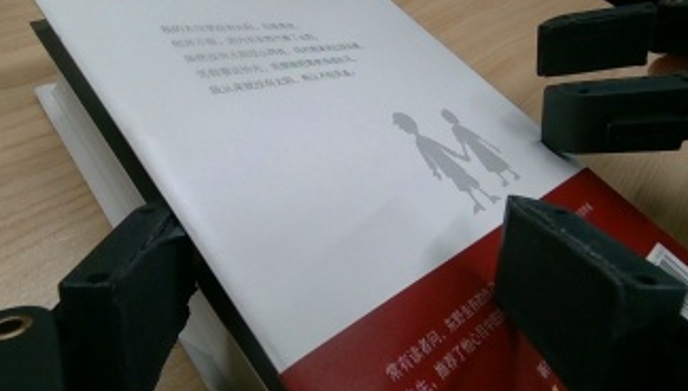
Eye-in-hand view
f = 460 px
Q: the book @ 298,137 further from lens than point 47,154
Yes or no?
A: No.
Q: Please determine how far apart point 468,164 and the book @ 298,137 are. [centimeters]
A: 6.1 centimeters.
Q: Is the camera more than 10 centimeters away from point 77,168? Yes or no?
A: Yes.
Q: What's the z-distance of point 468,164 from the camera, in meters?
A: 0.146 meters.
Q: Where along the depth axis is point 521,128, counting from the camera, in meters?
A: 0.177 meters.
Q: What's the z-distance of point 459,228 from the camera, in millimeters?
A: 124 millimeters.
